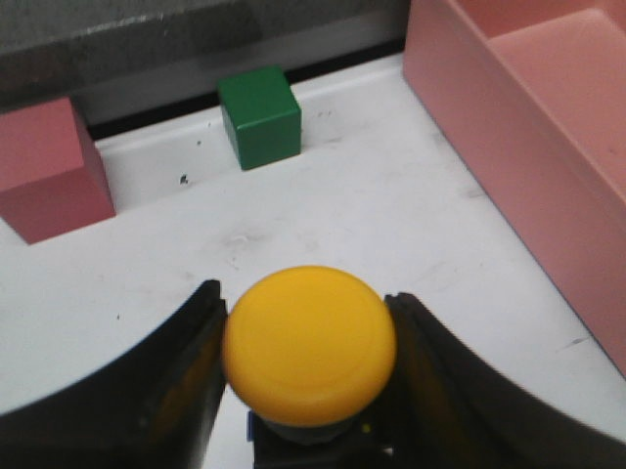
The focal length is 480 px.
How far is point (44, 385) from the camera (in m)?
0.28
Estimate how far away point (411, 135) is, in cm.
39.1
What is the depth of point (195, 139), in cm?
38.5
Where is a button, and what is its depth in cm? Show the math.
Position in the image: (310, 344)
Endpoints: (250, 408), (368, 285)
Apparent size = √((368 − 250)² + (408 − 285)²) = 170 px
Physical size ≈ 3.7 cm
Distance = focal length × physical size ÷ apparent size = 480 × 3.7 ÷ 170 = 10.4 cm
